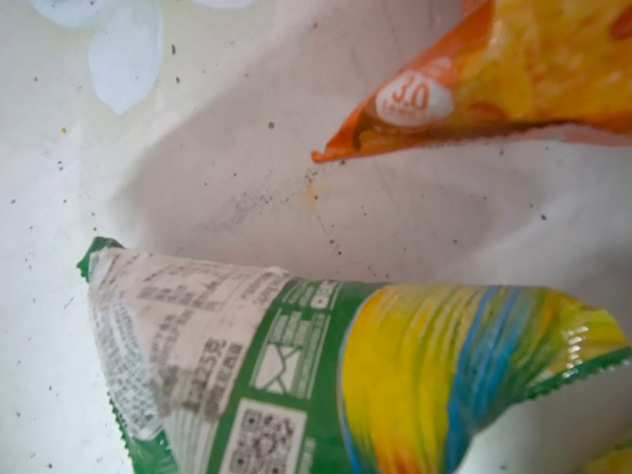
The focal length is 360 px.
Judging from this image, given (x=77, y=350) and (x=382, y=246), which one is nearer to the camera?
(x=382, y=246)

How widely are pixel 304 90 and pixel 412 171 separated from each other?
0.158 ft

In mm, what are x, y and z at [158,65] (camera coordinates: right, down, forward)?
(-62, -62, 150)

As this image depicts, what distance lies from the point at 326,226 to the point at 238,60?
0.067 m

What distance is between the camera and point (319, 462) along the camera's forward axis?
59 millimetres

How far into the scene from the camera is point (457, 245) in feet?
0.421

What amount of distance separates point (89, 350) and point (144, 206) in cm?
6.9

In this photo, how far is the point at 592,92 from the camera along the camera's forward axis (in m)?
0.067

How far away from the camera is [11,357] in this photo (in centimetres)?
17.3

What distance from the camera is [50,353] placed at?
0.168 m

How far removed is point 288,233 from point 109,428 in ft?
0.401

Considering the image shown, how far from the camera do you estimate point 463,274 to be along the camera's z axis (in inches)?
5.05

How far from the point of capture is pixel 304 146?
13.9 cm

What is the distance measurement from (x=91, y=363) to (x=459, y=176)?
0.174m

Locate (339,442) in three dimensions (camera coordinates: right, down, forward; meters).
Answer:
(0.004, 0.033, 0.060)

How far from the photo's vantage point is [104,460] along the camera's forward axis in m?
0.164

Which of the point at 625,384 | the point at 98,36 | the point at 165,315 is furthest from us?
the point at 98,36

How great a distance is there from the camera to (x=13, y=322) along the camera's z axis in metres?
0.172

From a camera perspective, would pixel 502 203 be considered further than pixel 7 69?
No

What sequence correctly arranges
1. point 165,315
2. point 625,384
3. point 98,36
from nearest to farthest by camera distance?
point 165,315, point 625,384, point 98,36

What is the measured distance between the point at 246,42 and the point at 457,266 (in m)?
0.109

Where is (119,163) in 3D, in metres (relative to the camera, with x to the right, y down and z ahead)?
(-0.082, -0.028, 0.156)

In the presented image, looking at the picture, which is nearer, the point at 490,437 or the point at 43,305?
the point at 490,437
